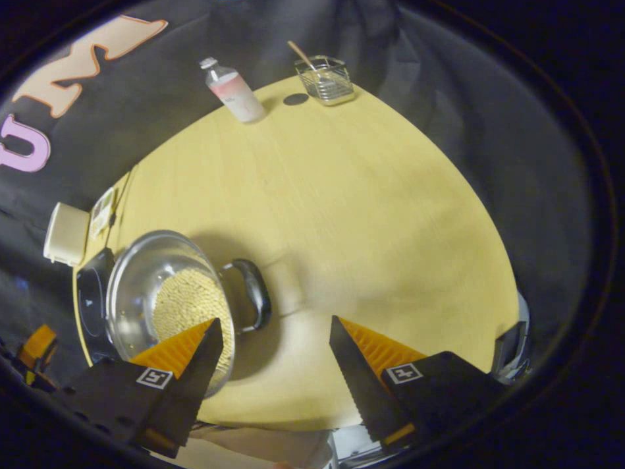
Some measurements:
1. What's the z-distance of the surface at (x=246, y=281) from the camera?
(A) 117 mm
(B) 202 mm
B
2. Find the difference in distance from the camera, the surface at (x=294, y=172) versus the desk seen at (x=345, y=214).
(A) 39 mm
(B) 22 mm
A
3. Estimate the distance between the camera and the surface at (x=205, y=205).
(A) 2416 mm
(B) 1226 mm
(C) 316 mm
(D) 622 mm
C
4. Which is the more faraway one, the surface at (x=369, y=257) or the surface at (x=226, y=240)?
(A) the surface at (x=369, y=257)
(B) the surface at (x=226, y=240)
B
5. how far away is the surface at (x=260, y=220) from the camera in this shot
(A) 147 mm
(B) 40 mm
(C) 77 mm
(D) 280 mm
D
6. What is the depth value of the surface at (x=198, y=224)?
(A) 181 mm
(B) 306 mm
B
